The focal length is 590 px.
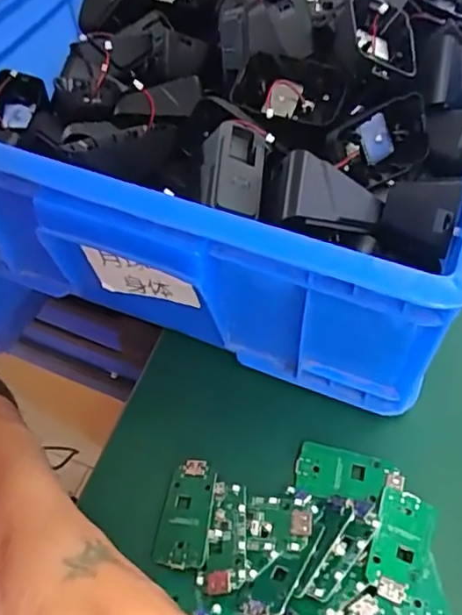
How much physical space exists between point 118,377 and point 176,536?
1.477 ft

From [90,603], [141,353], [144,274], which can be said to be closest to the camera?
[90,603]

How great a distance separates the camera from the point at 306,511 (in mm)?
344

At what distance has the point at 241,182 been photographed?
33.8 centimetres

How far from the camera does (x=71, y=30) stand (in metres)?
0.511

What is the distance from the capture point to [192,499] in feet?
1.194

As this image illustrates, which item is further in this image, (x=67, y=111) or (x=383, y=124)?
(x=67, y=111)

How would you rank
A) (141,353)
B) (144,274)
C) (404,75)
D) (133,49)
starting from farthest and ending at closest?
1. (141,353)
2. (133,49)
3. (144,274)
4. (404,75)

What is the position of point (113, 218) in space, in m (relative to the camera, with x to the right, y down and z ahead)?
(-0.066, -0.050, 0.329)

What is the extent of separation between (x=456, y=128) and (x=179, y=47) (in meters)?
0.208

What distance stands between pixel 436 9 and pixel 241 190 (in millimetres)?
264

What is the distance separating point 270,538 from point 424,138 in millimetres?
261

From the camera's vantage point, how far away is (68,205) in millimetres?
338

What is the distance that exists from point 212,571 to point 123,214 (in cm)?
20.7

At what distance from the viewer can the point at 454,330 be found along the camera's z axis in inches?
16.53

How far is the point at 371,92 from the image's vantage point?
1.231ft

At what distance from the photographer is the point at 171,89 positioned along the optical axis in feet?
1.343

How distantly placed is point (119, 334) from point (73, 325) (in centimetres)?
7.4

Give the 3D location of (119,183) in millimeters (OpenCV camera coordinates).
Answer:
(-62, -68, 323)

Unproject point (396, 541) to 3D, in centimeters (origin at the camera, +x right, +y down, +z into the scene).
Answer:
(9.3, 13.2, 33.7)

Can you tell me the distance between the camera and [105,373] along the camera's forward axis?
0.789m

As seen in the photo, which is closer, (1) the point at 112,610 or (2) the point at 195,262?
(1) the point at 112,610

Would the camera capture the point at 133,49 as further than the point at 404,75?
Yes
